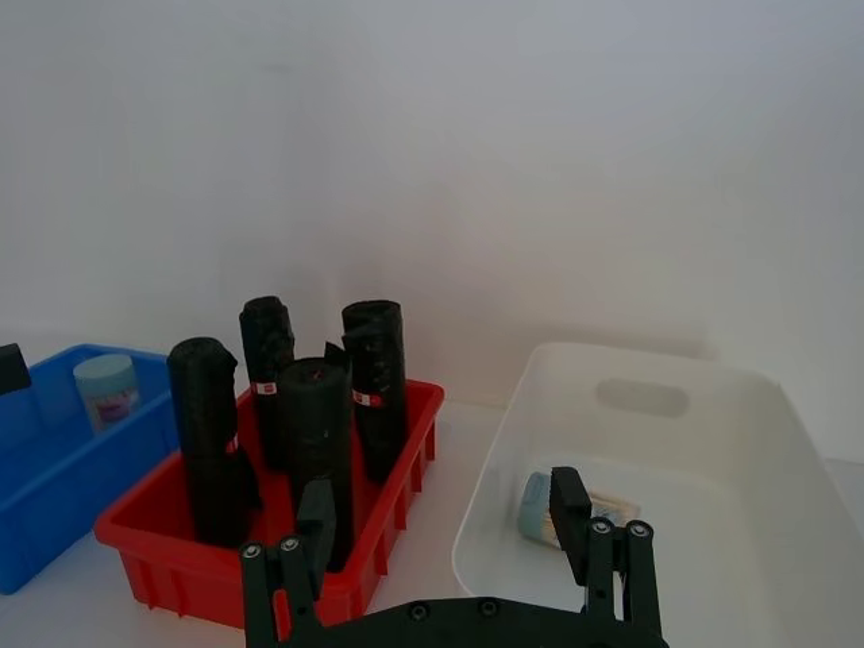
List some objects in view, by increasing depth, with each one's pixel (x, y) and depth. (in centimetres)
1. black plastic bag roll: [313, 394]; 31.3 cm
2. red plastic basket: [150, 527]; 36.7 cm
3. black plastic bag roll: [220, 479]; 37.8 cm
4. blue plastic bin: [57, 477]; 38.3 cm
5. white plastic bin: [756, 544]; 39.4 cm
6. black plastic bag roll: [373, 342]; 41.6 cm
7. black plastic bag roll: [265, 323]; 43.4 cm
8. small jar with blue lid: [107, 385]; 49.3 cm

